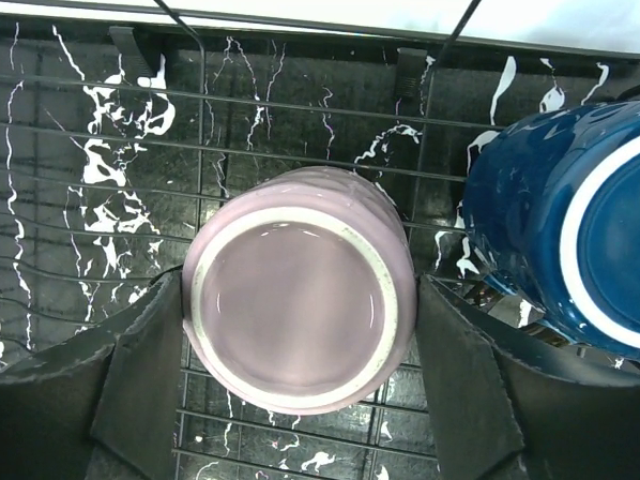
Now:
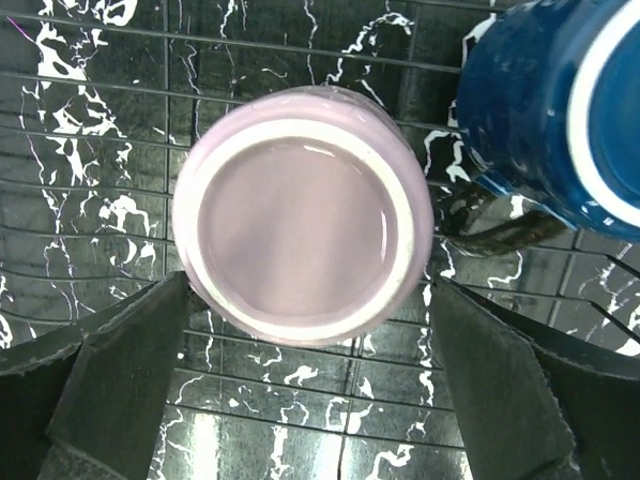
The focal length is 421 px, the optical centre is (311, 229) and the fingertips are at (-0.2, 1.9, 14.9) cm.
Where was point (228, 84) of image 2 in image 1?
[253, 185]
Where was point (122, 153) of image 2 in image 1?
[153, 245]
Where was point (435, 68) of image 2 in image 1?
[441, 177]
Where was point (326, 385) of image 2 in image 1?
[344, 472]
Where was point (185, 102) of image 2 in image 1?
[213, 201]
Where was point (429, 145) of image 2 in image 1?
[439, 240]
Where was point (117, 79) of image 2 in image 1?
[153, 180]
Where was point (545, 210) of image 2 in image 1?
[543, 323]
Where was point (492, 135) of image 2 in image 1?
[494, 241]
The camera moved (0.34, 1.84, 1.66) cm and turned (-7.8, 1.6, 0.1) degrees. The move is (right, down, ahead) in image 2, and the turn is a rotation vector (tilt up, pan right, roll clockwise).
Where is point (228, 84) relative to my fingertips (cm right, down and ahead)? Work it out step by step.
Match in image 1: (253, 185)
Lens distortion: small
Without the rotation = (253, 185) rotated by (7.8, -1.6, -0.1) degrees = (239, 126)
Disparity in y = 126 - 84 = 42 px
Pixels from centre = 126 - 229 = -103 px
Depth = (focal length * move down - pixels from centre * move ahead) / disparity = (421 * 1.84 - (-103) * 1.66) / 42 = (774.64 - (-170.98)) / 42 = 945.62 / 42 = 22.5 cm
Right of the camera = (x - centre x) * depth / focal length = (228 - 311) * 22.5 / 421 = -4.4 cm
Down from the camera = (y - centre y) * depth / focal length = (84 - 229) * 22.5 / 421 = -7.7 cm
From the fingertips = (right, down, depth) - fingertips = (-4.4, -7.7, 22.5) - (-0.2, 1.9, 14.9) = (-4.2, -9.6, 7.6) cm
Would the fingertips close on that exact spot? no
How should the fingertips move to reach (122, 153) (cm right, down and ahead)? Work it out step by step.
Match in image 1: (153, 245)
Lens distortion: small
Without the rotation = (153, 245) rotated by (7.8, -1.6, -0.1) degrees = (139, 188)
Disparity in y = 188 - 153 = 35 px
Pixels from centre = 188 - 229 = -41 px
Depth = (focal length * move down - pixels from centre * move ahead) / disparity = (421 * 1.84 - (-41) * 1.66) / 35 = (774.64 - (-68.06)) / 35 = 842.7 / 35 = 24.1 cm
Right of the camera = (x - centre x) * depth / focal length = (122 - 311) * 24.1 / 421 = -10.8 cm
Down from the camera = (y - centre y) * depth / focal length = (153 - 229) * 24.1 / 421 = -4.4 cm
From the fingertips = (right, down, depth) - fingertips = (-10.8, -4.4, 24.1) - (-0.2, 1.9, 14.9) = (-10.6, -6.3, 9.2) cm
Would the fingertips close on that exact spot? no
